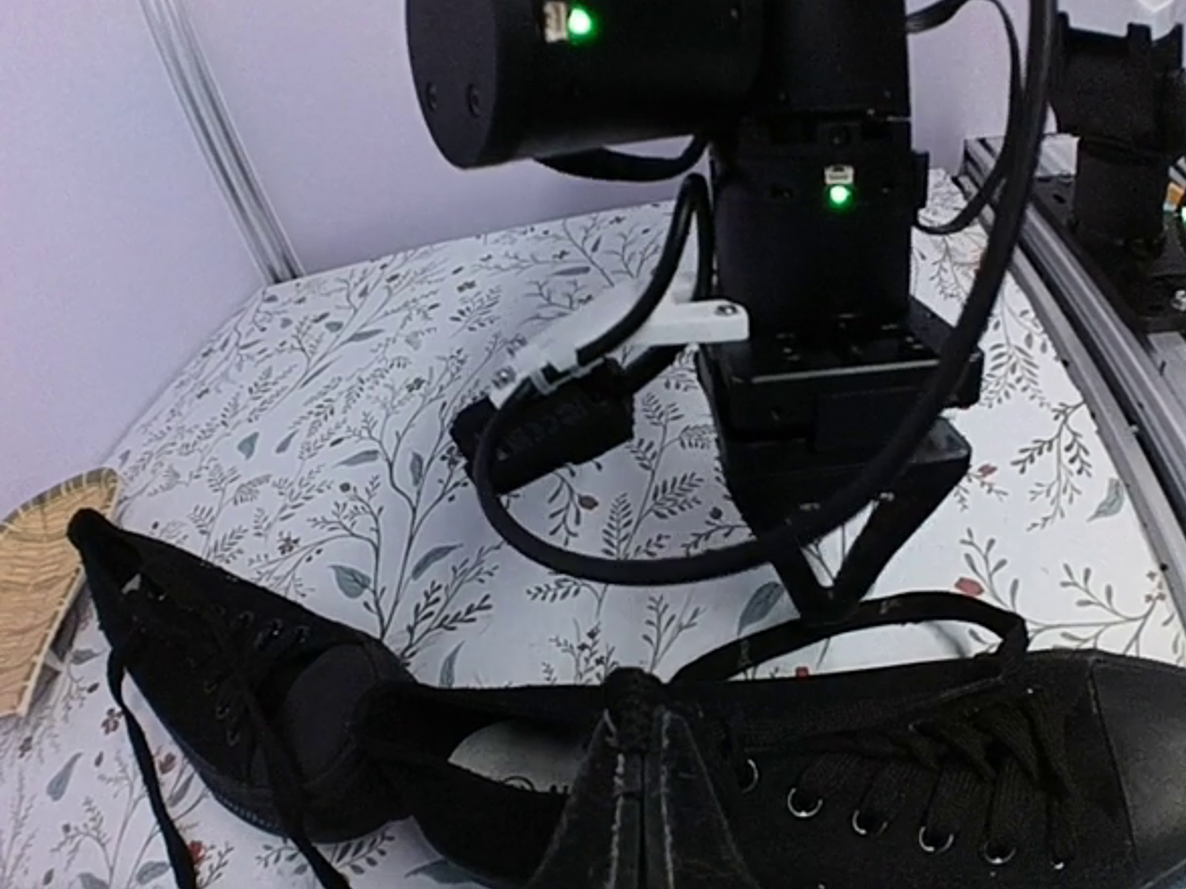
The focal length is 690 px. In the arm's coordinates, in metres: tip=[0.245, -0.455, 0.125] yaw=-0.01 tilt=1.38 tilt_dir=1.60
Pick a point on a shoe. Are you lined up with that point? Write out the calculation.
Shoe: at (253, 679)
Spot straight below the gripper: below the image
Offset right in the image ≈ -0.161 m
Offset up in the image ≈ 0.060 m
Image right, in the arm's axes = (cos(yaw), sin(yaw)) = (cos(-0.01), sin(-0.01)) = (1.000, -0.010)
Image up, in the arm's axes = (-sin(yaw), cos(yaw)) = (0.010, 1.000)
Move = offset right · image right + offset up · image up = -0.161 · (1.000, -0.010) + 0.060 · (0.010, 1.000) = (-0.160, 0.062) m
Goal = tip + move = (0.245, -0.455) + (-0.160, 0.062) = (0.085, -0.393) m
Length of the move = √((-0.160)² + 0.062²) = 0.172 m
Lined up (within 0.02 m)? 0.172 ≥ 0.02, so no
